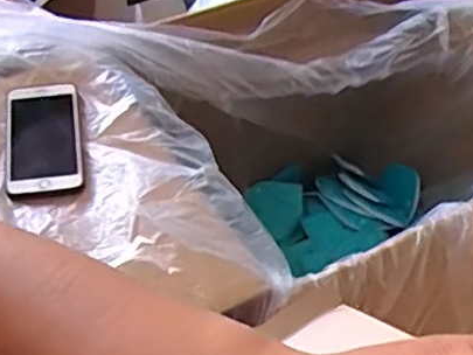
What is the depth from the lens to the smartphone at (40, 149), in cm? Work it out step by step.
Edges: (44, 86), (44, 197)
Physical span across the line of sight ~ 11.9 cm
Span in pixels = 197 - 86 = 111 px
Focal length ~ 680 px
Depth = focal length * physical span / span in pixels = 680 * 11.9 / 111 = 72.9 cm
